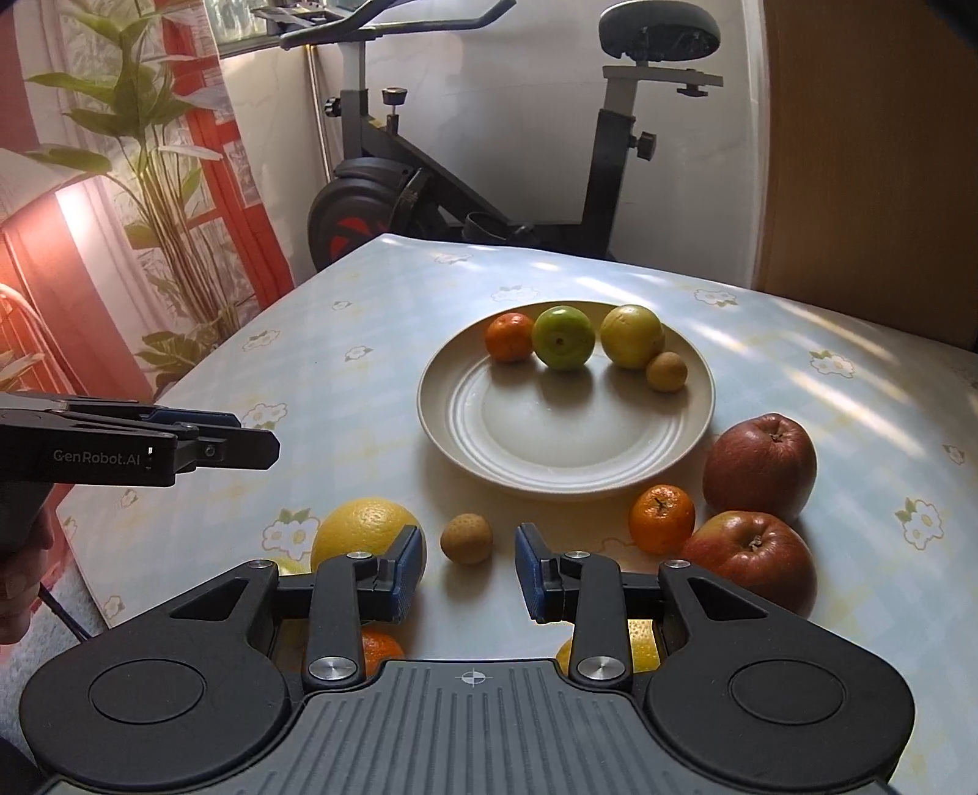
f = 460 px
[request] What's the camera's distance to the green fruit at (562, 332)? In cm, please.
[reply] Measured from the camera, the green fruit at (562, 332) is 30.4 centimeters away.
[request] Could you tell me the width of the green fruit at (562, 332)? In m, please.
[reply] Width-wise, the green fruit at (562, 332) comes in at 0.044 meters.
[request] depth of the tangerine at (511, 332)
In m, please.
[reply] The camera sees the tangerine at (511, 332) at a depth of 0.332 meters.
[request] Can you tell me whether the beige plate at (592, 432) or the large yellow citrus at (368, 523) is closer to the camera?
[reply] Between the beige plate at (592, 432) and the large yellow citrus at (368, 523), the one closer to the camera is the large yellow citrus.
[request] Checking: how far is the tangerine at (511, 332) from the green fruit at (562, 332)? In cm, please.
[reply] Going straight from the tangerine at (511, 332) to the green fruit at (562, 332) covers 4.3 centimeters.
